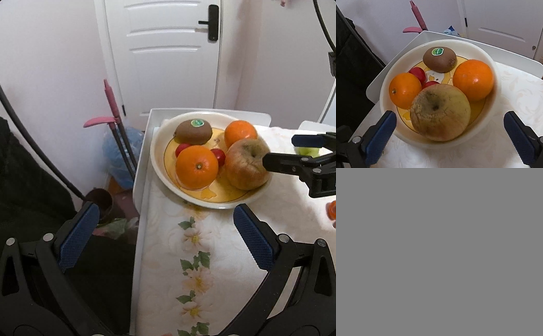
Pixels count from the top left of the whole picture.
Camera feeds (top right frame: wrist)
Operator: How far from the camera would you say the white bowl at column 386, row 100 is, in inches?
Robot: Looks like 8.0 in.
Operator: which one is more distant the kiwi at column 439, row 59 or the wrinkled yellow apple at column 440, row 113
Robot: Looks like the kiwi.
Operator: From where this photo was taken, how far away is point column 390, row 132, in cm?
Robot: I'd estimate 9.5 cm.
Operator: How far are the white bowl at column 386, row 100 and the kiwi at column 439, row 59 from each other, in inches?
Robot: About 4.5 in apart.
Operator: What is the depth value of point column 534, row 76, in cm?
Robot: Estimated at 17.8 cm.
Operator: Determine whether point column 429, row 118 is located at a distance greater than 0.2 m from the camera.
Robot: no
